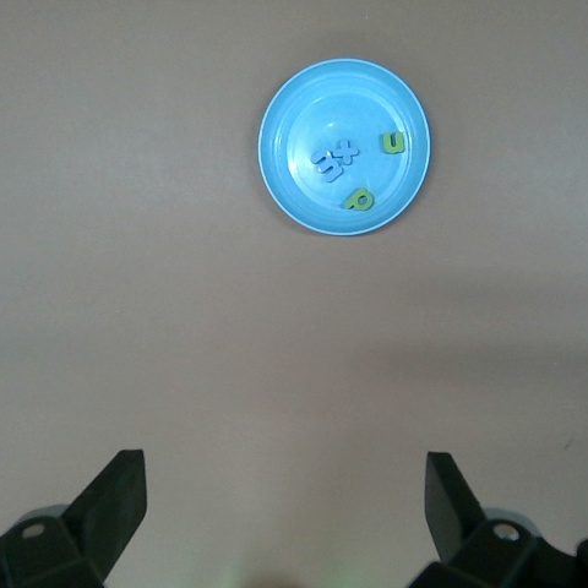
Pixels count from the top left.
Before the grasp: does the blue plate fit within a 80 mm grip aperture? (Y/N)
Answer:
N
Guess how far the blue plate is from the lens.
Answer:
567 mm
